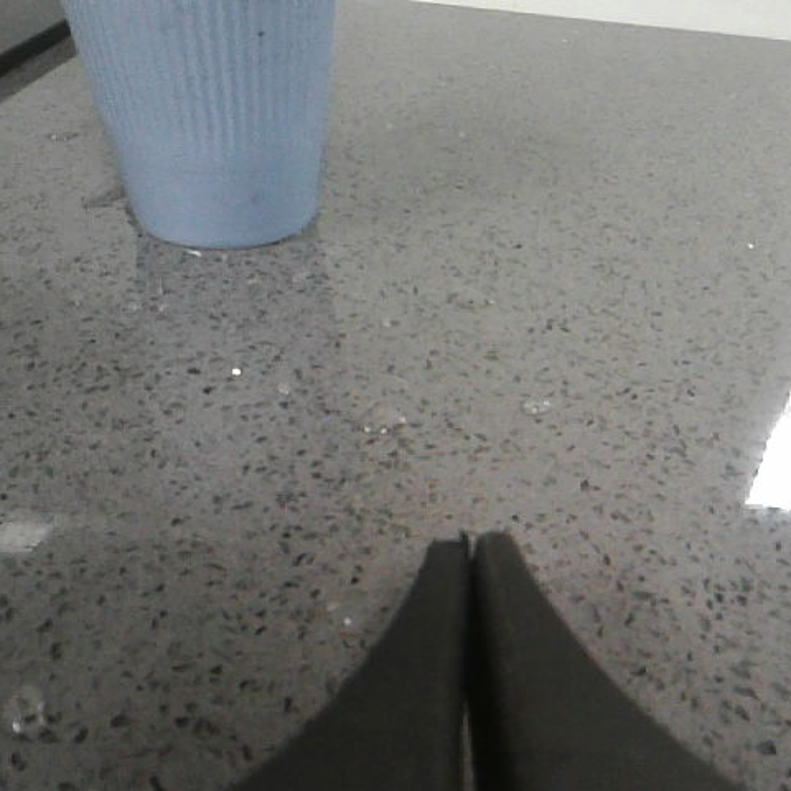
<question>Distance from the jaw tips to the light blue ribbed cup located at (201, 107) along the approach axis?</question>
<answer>13.1 cm more.</answer>
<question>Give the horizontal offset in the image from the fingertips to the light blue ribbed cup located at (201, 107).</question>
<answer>7.5 cm left, roughly.</answer>
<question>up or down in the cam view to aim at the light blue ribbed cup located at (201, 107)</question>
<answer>Up, in the camera frame.</answer>
